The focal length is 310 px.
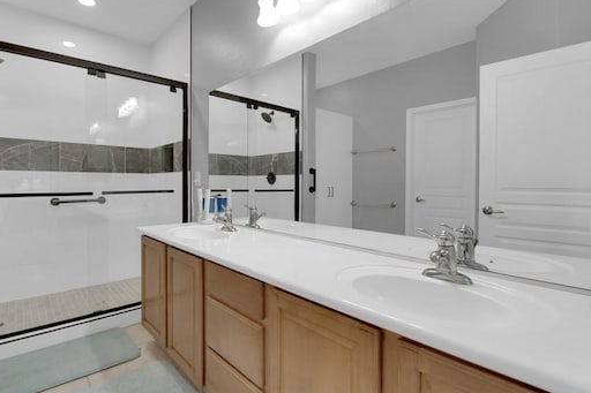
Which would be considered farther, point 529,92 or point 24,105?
point 24,105

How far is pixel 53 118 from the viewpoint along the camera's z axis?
247 centimetres

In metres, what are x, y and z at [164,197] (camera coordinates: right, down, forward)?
(-1.23, 0.01, 2.78)

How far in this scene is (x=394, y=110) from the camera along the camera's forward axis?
1289 millimetres

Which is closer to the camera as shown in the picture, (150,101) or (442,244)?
(442,244)

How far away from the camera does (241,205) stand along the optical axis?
2152 millimetres

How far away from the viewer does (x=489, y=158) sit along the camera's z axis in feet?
3.45

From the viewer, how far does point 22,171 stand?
230 cm

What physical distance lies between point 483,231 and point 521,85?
46 cm

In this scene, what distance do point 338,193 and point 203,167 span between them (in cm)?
142

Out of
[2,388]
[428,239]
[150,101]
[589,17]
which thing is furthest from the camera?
[150,101]

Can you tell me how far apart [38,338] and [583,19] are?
295 cm

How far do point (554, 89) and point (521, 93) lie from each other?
0.08 metres

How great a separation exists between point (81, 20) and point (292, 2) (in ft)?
7.34

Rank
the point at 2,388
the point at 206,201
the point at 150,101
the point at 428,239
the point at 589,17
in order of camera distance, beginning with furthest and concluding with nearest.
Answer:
the point at 150,101 → the point at 206,201 → the point at 2,388 → the point at 428,239 → the point at 589,17

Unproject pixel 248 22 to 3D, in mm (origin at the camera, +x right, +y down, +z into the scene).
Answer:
(-320, -1172, 2019)

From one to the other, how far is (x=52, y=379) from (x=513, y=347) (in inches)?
82.1

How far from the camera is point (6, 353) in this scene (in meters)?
1.75

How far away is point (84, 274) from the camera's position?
2.59 metres

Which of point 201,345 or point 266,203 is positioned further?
point 266,203

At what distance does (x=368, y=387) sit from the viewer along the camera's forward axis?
749 mm

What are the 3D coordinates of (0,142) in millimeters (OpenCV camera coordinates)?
(-2327, -429, 2221)

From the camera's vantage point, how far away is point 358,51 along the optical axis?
1.38 meters
